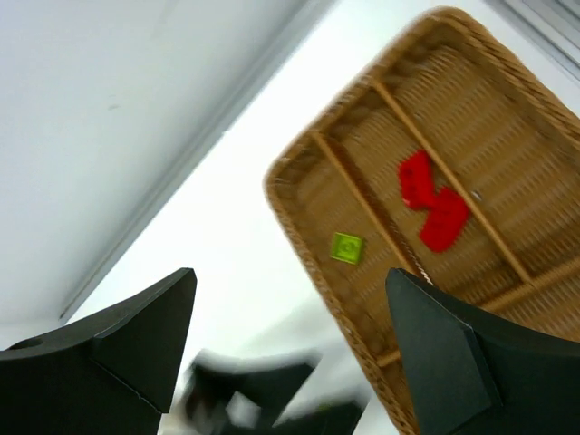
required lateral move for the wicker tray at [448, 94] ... right
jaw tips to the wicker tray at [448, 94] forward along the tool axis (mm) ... 283
